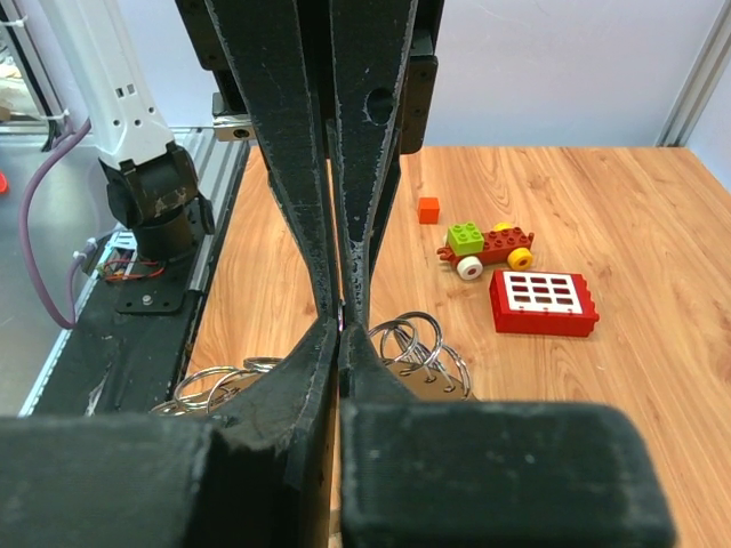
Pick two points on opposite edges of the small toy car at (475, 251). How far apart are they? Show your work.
Real size ≈ 10.9 cm
Edge pixels: (436, 251), (530, 251)
Apparent size = 530 - 436 = 94 px
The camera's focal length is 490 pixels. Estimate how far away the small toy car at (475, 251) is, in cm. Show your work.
Distance = focal length × real size / apparent size = 490 × 10.9 / 94 = 56.8 cm
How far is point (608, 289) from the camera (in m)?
0.56
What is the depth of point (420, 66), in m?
0.15
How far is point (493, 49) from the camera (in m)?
0.73
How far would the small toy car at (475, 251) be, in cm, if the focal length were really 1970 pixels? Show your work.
Distance = focal length × real size / apparent size = 1970 × 10.9 / 94 = 228.4 cm
